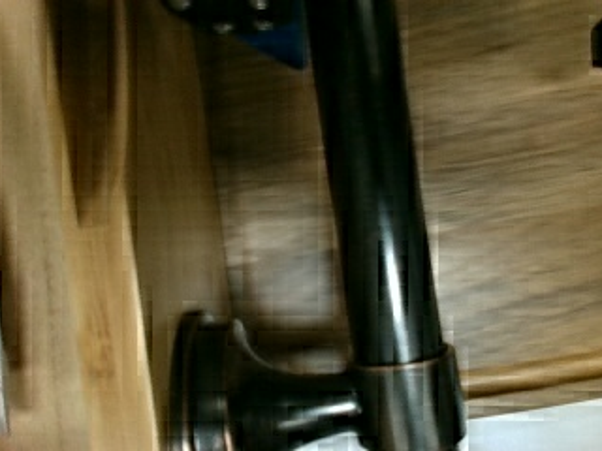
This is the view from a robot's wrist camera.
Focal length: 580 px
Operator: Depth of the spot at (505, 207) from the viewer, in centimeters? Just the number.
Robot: 20.0
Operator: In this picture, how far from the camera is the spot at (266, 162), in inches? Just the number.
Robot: 8.0
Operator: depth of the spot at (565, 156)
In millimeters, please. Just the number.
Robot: 199
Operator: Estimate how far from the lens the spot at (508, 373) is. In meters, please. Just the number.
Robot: 0.199
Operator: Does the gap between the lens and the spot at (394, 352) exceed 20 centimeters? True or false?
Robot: False
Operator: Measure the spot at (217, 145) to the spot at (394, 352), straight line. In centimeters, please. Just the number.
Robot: 10.5
